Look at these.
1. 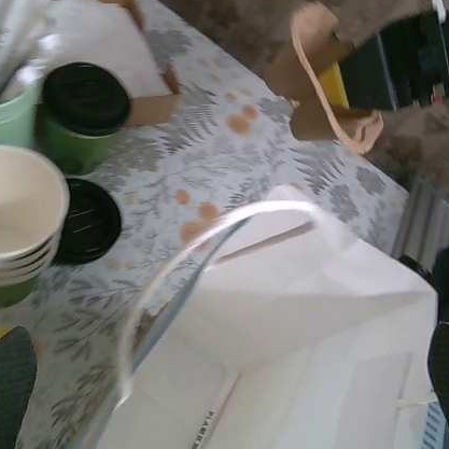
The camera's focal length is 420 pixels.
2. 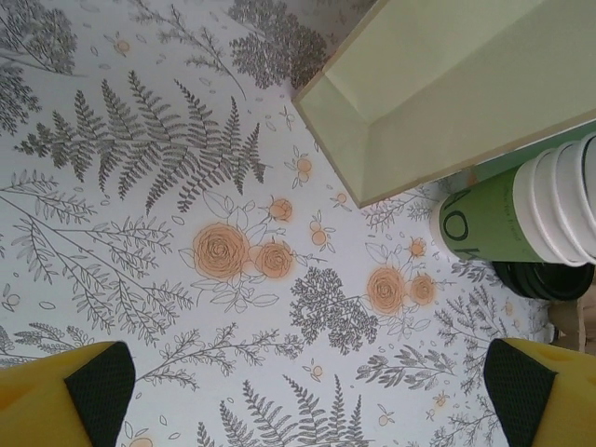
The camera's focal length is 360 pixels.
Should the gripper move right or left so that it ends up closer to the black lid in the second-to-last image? left
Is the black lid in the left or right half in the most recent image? right
